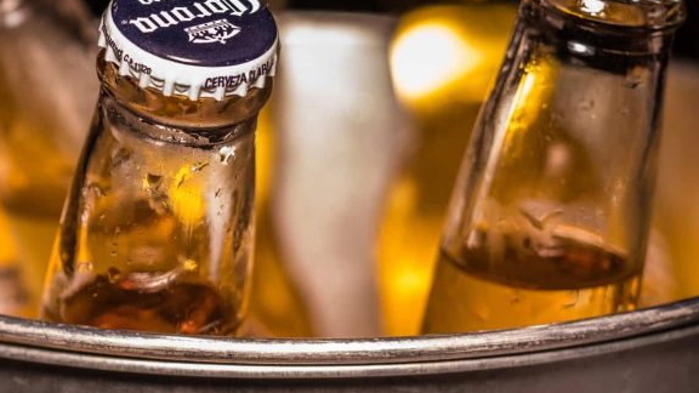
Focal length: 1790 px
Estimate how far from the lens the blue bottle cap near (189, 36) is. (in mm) ~314 mm
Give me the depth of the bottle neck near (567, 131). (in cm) ~34.8 cm
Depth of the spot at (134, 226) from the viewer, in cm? ~33.2 cm
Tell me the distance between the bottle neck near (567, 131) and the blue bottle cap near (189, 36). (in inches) ~3.3 in
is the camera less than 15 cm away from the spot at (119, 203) nope
